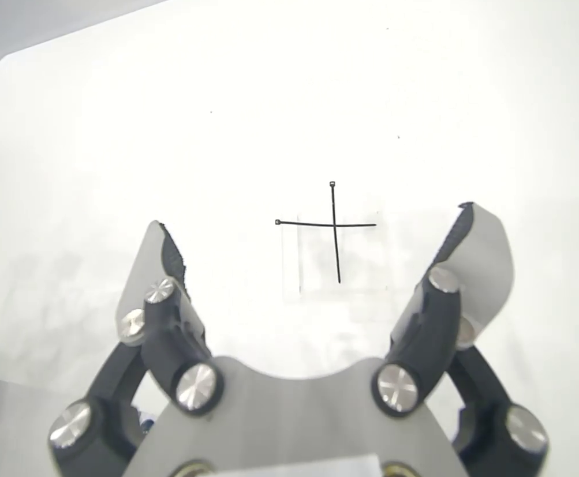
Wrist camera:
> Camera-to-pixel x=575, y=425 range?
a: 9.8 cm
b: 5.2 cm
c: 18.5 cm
c
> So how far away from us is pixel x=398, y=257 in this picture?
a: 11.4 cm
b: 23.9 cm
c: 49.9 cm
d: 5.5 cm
b
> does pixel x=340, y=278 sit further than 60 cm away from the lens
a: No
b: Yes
a
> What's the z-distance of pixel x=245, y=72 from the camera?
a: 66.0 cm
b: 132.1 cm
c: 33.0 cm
c
